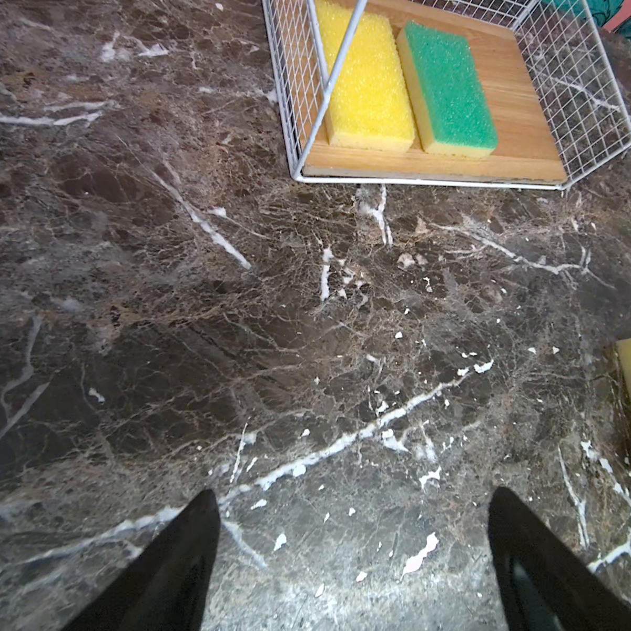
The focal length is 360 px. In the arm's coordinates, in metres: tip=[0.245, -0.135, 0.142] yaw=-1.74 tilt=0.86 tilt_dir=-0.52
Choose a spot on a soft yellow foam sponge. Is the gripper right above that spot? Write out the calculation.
Soft yellow foam sponge: pixel (369, 119)
Where the gripper would land: (264, 469)
Offset right in the image ≈ 0.058 m
Offset up in the image ≈ 0.231 m
Image right, in the arm's axes = (cos(yaw), sin(yaw)) = (cos(-1.74), sin(-1.74)) = (-0.168, -0.986)
Image up, in the arm's axes = (-sin(yaw), cos(yaw)) = (0.986, -0.168)
Move = offset right * image right + offset up * image up = 0.058 * (-0.168, -0.986) + 0.231 * (0.986, -0.168) = (0.218, -0.096) m
Target = tip + move = (0.245, -0.135) + (0.218, -0.096) = (0.463, -0.231) m
Length of the move = sqrt(0.218^2 + (-0.096)^2) = 0.238 m
Lined up (within 0.02 m)? 0.238 >= 0.02, so no
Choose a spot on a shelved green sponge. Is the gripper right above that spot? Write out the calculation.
Shelved green sponge: pixel (440, 71)
Where the gripper would land: (264, 469)
Offset right in the image ≈ 0.130 m
Offset up in the image ≈ 0.308 m
Image right, in the arm's axes = (cos(yaw), sin(yaw)) = (cos(-1.74), sin(-1.74)) = (-0.168, -0.986)
Image up, in the arm's axes = (-sin(yaw), cos(yaw)) = (0.986, -0.168)
Move = offset right * image right + offset up * image up = 0.130 * (-0.168, -0.986) + 0.308 * (0.986, -0.168) = (0.282, -0.180) m
Target = tip + move = (0.245, -0.135) + (0.282, -0.180) = (0.527, -0.315) m
Length of the move = sqrt(0.282^2 + (-0.180)^2) = 0.335 m
Lined up (within 0.02 m)? 0.335 >= 0.02, so no
